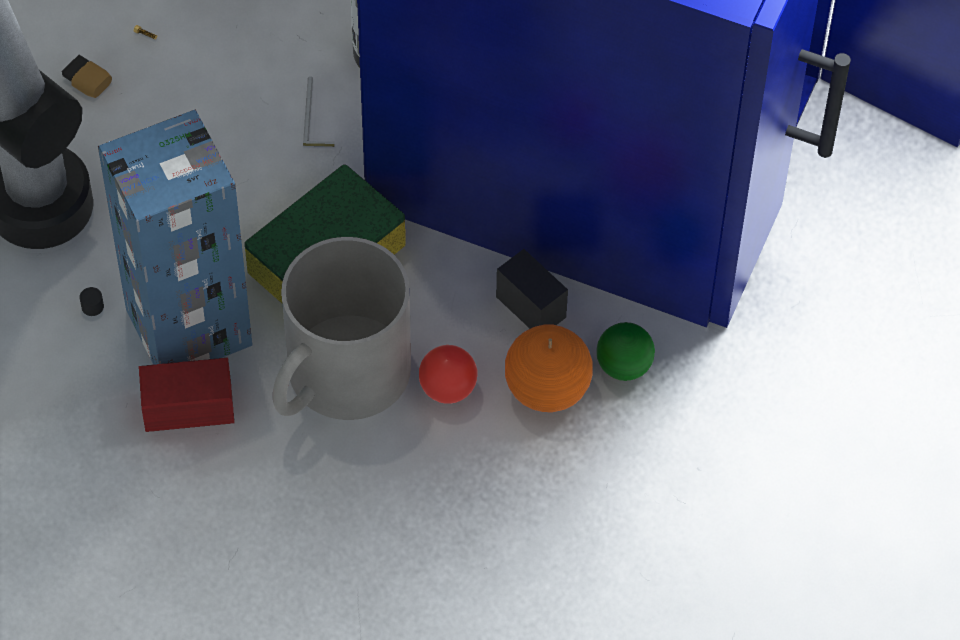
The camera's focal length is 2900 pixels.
Estimate the distance from the camera to the ball near <625, 351>.

~6.9 feet

Depth estimate for the block near <531, 291>, please.

~7.0 feet

Give me the depth of point <894, 54>.

~7.2 feet

How far off is the box near <177, 241> from whoever took this picture?

~6.5 feet

Can you tell how far the mug near <344, 308> is from the camera?

~7.0 feet

camera to point <365, 558> distance pls

~6.7 feet

Checking: how far is point <96, 506> from my camera right now?

~6.8 feet

Point <647, 433> closer than 10 feet to the lens? Yes or no?

yes

